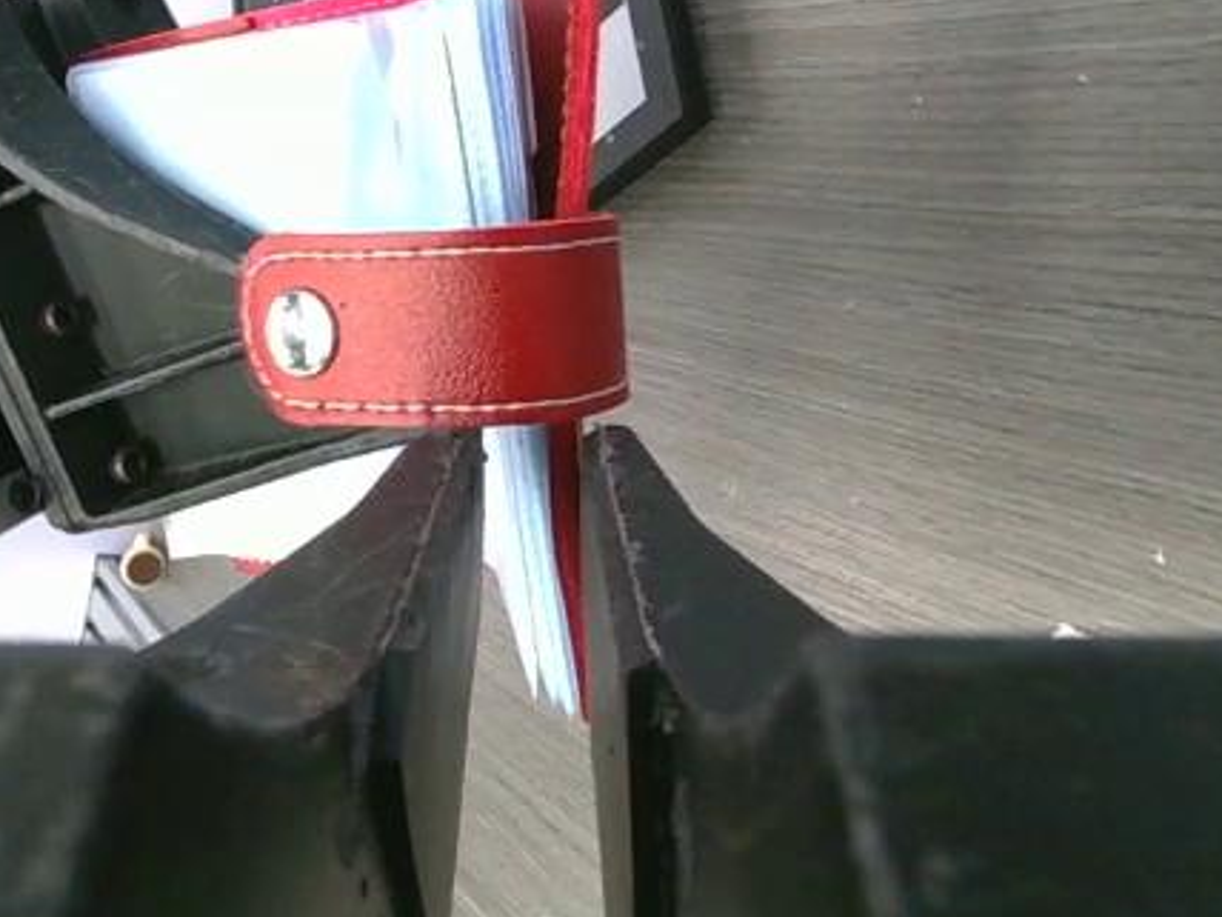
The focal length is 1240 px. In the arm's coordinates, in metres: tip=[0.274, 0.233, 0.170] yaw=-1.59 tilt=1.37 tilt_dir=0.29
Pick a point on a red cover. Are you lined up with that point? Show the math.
Red cover: at (472, 315)
Going straight down, the gripper lands at: (526, 446)
Gap right in the picture ≈ 0.019 m (measured in the arm's xy plane; from this camera angle, the point appears left of the landing spot)
Gap up in the picture ≈ 0.007 m
Picture right, in the arm's axes = (cos(yaw), sin(yaw)) = (cos(-1.59), sin(-1.59)) = (-0.019, -1.000)
Picture up, in the arm's axes = (-sin(yaw), cos(yaw)) = (1.000, -0.019)
Move = gap right * picture right + gap up * picture up = 0.019 * (-0.019, -1.000) + 0.007 * (1.000, -0.019) = (0.007, -0.019) m
New position = tip + move = (0.274, 0.233) + (0.007, -0.019) = (0.281, 0.214) m
Distance to move = sqrt(0.007^2 + (-0.019)^2) = 0.02025 m
Lined up (within 0.02 m)? 0.02025 >= 0.02, so no
